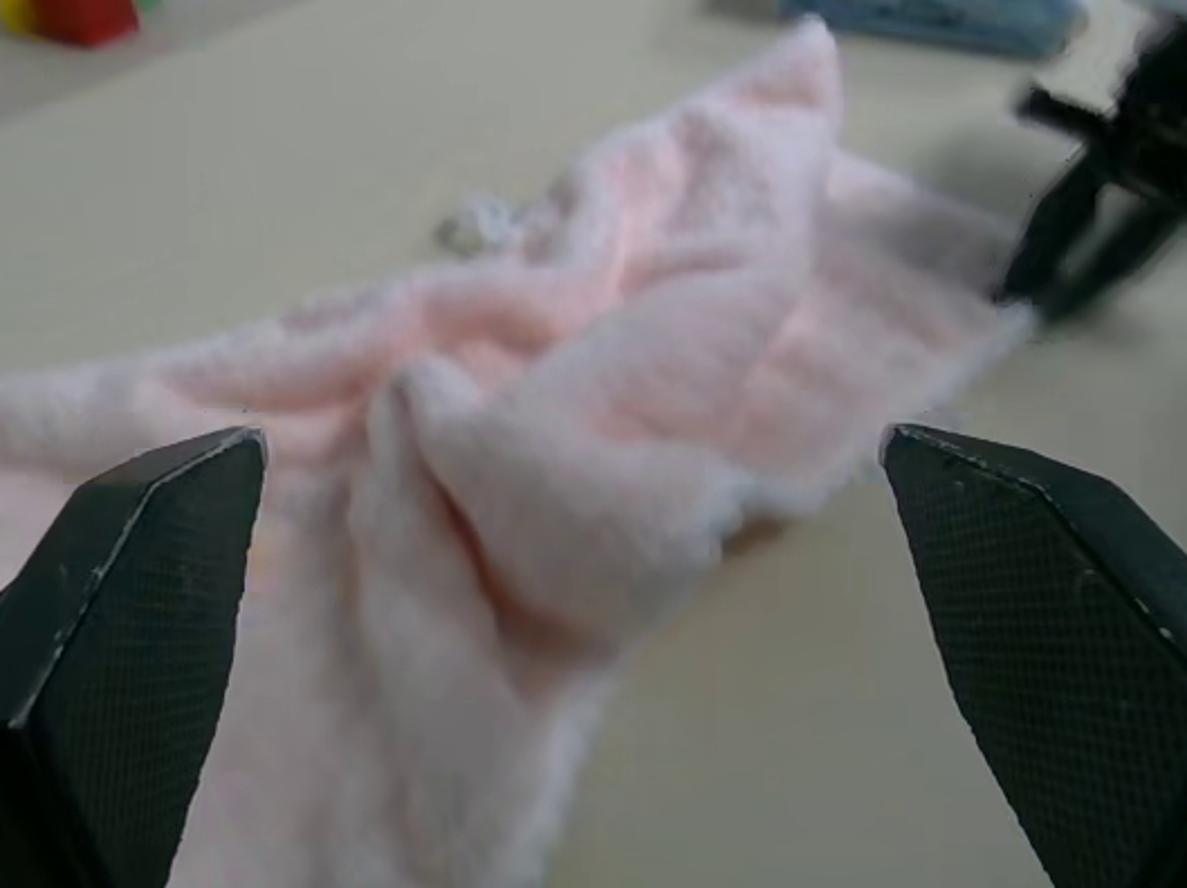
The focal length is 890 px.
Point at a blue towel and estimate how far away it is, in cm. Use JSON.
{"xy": [1004, 19], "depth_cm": 47.6}
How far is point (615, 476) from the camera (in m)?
0.168
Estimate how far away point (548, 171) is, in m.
0.372
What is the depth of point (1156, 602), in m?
0.061
